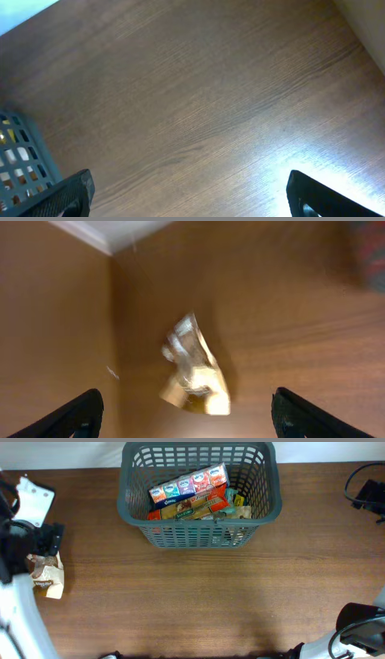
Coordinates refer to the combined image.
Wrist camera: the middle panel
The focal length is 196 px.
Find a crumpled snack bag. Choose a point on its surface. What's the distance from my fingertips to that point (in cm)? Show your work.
Where the fingertips would meet: at (191, 399), depth ≈ 9.5 cm
Crumpled snack bag: at (195, 374), depth ≈ 44.1 cm
Forward = object depth − fingertip depth = 44.1 − 9.5 = 34.6 cm
Right of the fingertips ≈ 0.6 cm
Down from the fingertips ≈ 6.6 cm
Straight-line distance = √(forward² + right² + down²) = √(34.6² + 0.6² + 6.6²) = 35.2 cm
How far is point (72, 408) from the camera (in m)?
0.072
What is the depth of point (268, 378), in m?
0.413
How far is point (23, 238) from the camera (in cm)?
46.9
